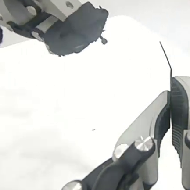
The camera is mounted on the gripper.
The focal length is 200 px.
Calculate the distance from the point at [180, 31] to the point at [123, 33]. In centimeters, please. 151.4 centimeters
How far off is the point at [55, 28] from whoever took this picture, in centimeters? 19.5 centimeters
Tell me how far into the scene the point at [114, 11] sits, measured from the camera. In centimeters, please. 250.9 centimeters
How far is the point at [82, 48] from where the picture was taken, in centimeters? 18.3 centimeters
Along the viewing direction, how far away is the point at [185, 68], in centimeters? 54.9 centimeters
